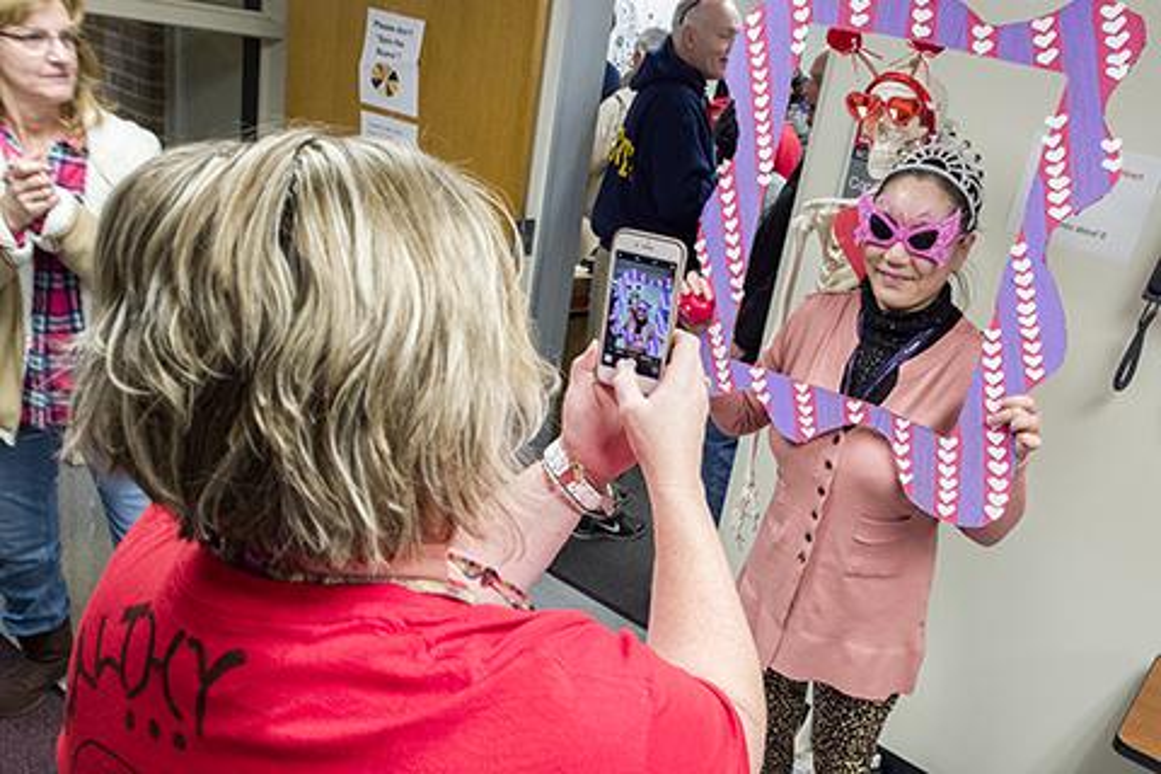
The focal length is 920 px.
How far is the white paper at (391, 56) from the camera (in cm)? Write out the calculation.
Edges: (394, 11), (387, 111)
True size ~ 25.0 cm
Size in pixels = sqrt((394 - 387)**2 + (111 - 11)**2) = 100 px
Depth = focal length * true size / size in pixels = 920 * 25.0 / 100 = 230.0 cm
